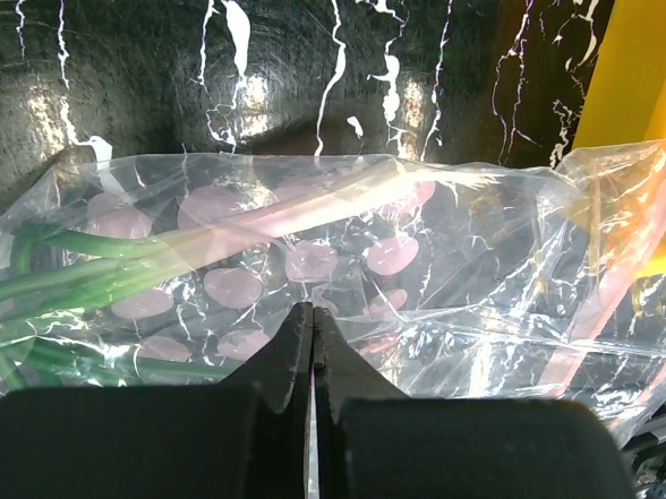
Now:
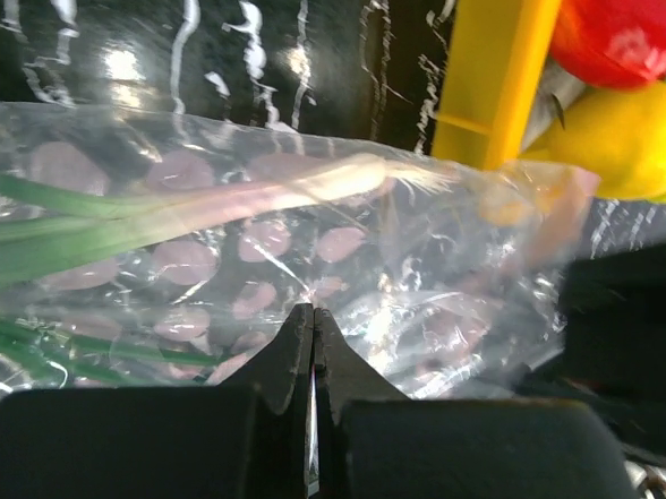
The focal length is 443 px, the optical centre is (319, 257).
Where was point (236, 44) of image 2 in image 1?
[376, 92]
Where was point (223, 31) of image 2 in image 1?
[366, 80]
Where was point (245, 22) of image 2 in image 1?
[385, 72]
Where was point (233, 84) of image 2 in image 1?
[370, 126]
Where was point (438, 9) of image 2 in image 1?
[579, 55]
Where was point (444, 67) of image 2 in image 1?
[579, 111]
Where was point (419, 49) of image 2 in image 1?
[554, 94]
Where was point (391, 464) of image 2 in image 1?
on the gripper
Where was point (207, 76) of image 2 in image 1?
[348, 119]
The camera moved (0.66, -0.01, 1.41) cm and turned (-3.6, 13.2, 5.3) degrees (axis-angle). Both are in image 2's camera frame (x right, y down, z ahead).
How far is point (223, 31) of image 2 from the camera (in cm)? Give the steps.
Same point in image 1: (366, 80)
Lens distortion: small
Without the rotation = (366, 80) rotated by (3.6, -13.2, -5.3) degrees = (245, 47)
Disparity in x = 245 - 223 = 22 px
Pixels from centre = 245 - 319 = -74 px
Depth = (focal length * move right - pixels from centre * move ahead) / disparity = (443 * 0.66 - (-74) * 1.41) / 22 = (292.38 - (-104.34)) / 22 = 396.72 / 22 = 18.0 cm
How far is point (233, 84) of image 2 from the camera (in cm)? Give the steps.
Same point in image 1: (370, 126)
Lens distortion: small
Without the rotation = (370, 126) rotated by (3.6, -13.2, -5.3) degrees = (254, 95)
Disparity in x = 254 - 233 = 21 px
Pixels from centre = 254 - 319 = -65 px
Depth = (focal length * move right - pixels from centre * move ahead) / disparity = (443 * 0.66 - (-65) * 1.41) / 21 = (292.38 - (-91.65)) / 21 = 384.03 / 21 = 18.3 cm
